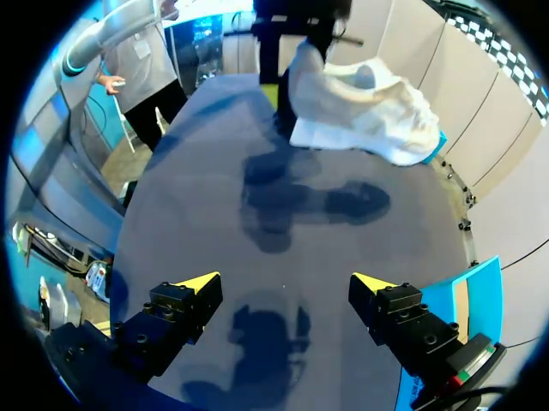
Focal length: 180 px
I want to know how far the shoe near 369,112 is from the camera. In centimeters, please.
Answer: It's roughly 16.4 cm from the lens.
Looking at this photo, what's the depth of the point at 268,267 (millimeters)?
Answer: Estimated at 309 mm.
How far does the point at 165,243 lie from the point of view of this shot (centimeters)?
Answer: Close to 30.5 cm.
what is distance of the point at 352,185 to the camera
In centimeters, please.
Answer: Its depth is about 41.7 cm.
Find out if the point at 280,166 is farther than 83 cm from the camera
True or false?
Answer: false
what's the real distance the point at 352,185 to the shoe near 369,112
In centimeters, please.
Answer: It's about 26.6 cm.
